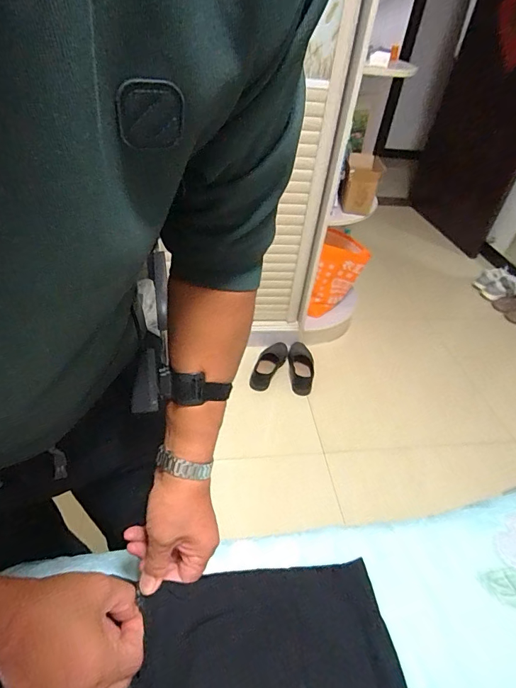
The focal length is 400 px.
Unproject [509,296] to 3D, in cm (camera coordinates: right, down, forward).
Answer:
(144.0, -27.2, 227.8)

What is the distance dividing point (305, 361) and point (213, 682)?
4.312ft

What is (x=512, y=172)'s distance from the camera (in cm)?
229.2

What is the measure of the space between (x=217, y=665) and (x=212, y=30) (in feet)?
1.909

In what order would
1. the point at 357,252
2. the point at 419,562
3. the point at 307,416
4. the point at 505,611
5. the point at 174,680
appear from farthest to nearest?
the point at 357,252, the point at 307,416, the point at 419,562, the point at 505,611, the point at 174,680

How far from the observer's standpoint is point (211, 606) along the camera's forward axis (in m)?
0.492

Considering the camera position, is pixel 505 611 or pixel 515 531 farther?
pixel 515 531

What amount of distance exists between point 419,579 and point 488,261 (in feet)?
8.199

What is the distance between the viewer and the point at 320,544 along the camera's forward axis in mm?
620

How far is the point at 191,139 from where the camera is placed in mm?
225

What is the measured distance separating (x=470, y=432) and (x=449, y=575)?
4.241 ft

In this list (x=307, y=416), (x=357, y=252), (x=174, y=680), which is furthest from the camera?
(x=357, y=252)

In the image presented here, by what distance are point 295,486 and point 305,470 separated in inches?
2.67

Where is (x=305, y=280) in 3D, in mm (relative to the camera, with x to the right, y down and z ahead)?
(201, -268, 1671)

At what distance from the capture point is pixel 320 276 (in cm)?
177.4

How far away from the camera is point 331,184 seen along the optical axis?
1.433m

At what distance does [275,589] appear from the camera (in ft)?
1.720

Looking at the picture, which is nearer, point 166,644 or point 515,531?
point 166,644

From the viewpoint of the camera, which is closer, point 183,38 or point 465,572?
point 183,38

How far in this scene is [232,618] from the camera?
49.0 centimetres

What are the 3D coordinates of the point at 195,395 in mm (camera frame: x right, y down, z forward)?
(-68, 56, 432)

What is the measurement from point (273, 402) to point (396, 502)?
1.874 ft

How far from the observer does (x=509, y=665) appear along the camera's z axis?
0.482 m
